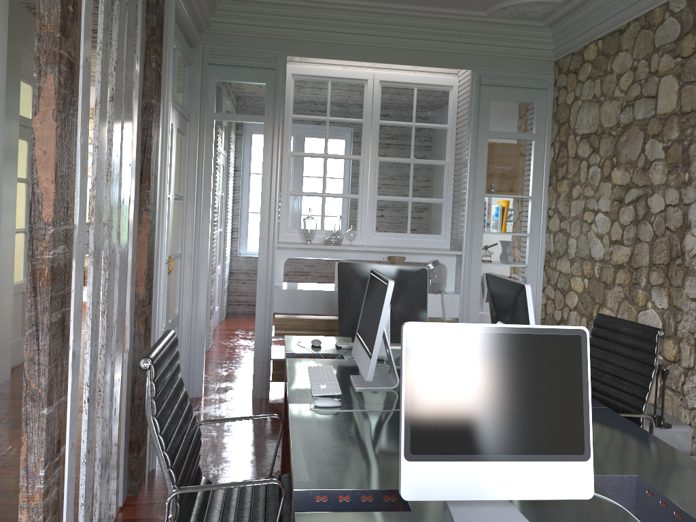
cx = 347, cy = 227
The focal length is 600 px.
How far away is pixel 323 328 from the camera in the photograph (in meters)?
4.69

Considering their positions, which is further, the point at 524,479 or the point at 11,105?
the point at 11,105

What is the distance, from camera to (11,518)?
9.07 feet

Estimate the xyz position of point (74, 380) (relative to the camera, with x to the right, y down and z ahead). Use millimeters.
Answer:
(-956, 537, 2102)

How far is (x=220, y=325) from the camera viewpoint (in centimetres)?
742

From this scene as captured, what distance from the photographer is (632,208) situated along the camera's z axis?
3721 millimetres

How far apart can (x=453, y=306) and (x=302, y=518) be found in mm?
3527

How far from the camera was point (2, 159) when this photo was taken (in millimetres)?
2060

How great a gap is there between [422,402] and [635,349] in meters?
1.78

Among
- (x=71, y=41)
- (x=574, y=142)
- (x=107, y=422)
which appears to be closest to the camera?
(x=71, y=41)

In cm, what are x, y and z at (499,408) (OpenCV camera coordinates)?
(37, 45, 148)

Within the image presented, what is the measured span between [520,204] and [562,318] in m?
1.26

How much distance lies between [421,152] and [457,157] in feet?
1.01

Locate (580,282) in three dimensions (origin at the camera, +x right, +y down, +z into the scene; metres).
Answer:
(1.67, 0.39, 4.31)

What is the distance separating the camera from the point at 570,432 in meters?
1.49

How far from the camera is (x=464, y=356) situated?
1485mm

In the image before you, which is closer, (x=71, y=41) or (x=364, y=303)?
(x=71, y=41)

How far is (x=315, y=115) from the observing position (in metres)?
5.03

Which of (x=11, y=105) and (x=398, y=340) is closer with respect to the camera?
(x=398, y=340)

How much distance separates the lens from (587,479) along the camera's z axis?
148 centimetres

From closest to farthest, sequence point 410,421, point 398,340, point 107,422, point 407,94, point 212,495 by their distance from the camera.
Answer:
1. point 410,421
2. point 212,495
3. point 107,422
4. point 398,340
5. point 407,94

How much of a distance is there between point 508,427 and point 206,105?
3.71 m

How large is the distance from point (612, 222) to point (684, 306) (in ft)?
2.82
